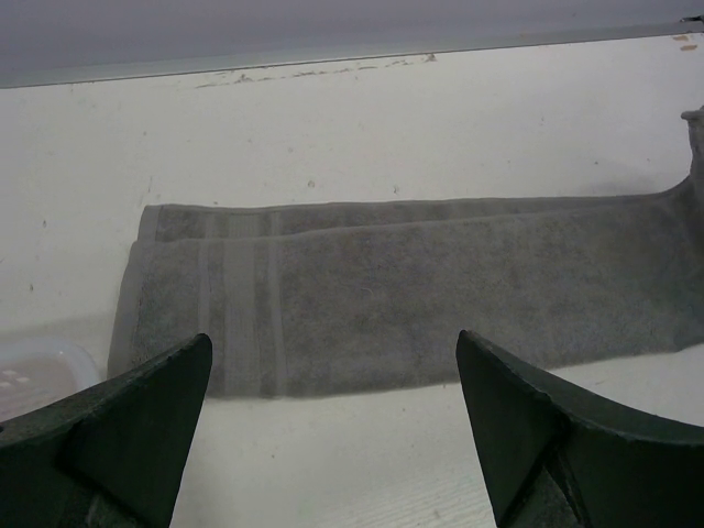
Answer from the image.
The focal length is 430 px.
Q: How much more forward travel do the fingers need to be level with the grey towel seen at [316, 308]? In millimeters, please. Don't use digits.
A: one hundred fifty-eight millimetres
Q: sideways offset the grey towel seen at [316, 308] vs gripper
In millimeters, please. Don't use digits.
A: thirty-one millimetres to the left
